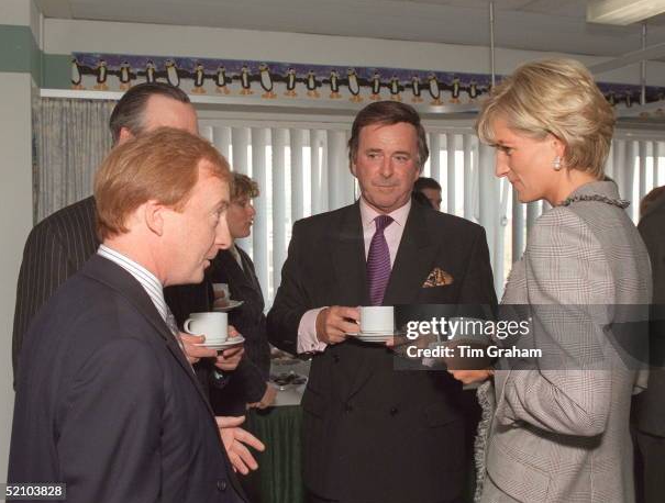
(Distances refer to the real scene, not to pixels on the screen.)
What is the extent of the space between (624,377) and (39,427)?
1019mm

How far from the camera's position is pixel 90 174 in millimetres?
4721

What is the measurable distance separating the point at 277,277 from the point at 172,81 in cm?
162

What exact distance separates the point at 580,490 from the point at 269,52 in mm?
4391

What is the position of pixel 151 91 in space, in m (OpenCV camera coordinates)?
(-0.48, -0.43, 1.85)

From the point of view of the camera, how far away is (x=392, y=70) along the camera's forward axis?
5380 mm

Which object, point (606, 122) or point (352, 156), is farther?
point (352, 156)

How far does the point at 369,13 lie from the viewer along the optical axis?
15.3 feet

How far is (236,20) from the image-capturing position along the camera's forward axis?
4814mm

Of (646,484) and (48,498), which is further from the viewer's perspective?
(646,484)

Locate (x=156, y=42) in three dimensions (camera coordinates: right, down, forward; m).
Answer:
(-1.25, -1.48, 4.92)

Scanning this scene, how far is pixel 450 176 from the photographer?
221 inches

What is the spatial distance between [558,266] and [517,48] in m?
4.90

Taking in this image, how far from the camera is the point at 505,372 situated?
1.37 meters

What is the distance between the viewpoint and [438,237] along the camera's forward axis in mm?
2027

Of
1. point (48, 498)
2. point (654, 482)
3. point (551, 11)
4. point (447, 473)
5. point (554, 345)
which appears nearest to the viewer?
point (48, 498)

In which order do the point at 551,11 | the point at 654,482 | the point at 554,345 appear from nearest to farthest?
the point at 554,345 → the point at 654,482 → the point at 551,11

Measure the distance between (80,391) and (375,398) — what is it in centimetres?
108

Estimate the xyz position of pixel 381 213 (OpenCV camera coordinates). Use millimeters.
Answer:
(148, -113, 2078)

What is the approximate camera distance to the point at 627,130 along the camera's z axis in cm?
610

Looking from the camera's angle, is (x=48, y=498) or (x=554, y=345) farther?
(x=554, y=345)

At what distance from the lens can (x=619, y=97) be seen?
5.94 meters

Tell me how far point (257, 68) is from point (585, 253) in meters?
4.25
